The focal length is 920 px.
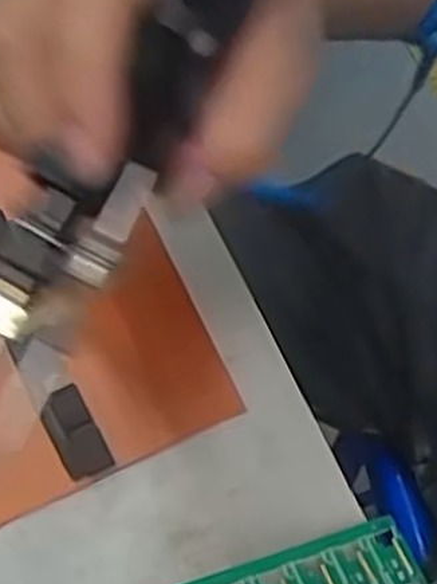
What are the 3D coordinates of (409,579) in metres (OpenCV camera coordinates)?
(0.063, 0.095, 0.297)

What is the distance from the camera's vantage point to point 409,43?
0.41 metres

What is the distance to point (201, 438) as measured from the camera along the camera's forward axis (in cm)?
32.3

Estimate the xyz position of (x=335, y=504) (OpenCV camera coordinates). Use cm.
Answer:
(4.1, 7.3, 31.3)

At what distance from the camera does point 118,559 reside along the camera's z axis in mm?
308

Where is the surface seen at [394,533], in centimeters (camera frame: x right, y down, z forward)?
(6.1, 8.3, 30.9)

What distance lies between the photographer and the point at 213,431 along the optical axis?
32.4 centimetres

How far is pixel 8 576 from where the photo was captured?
0.31 metres

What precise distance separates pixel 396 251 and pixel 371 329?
52 mm

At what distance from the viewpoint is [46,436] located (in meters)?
0.32

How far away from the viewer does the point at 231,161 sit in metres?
0.26

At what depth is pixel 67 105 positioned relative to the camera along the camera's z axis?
0.23m

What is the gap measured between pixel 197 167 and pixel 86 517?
0.13 m

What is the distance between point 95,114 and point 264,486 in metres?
0.15

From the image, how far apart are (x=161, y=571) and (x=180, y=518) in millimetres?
18

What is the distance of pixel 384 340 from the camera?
0.56m
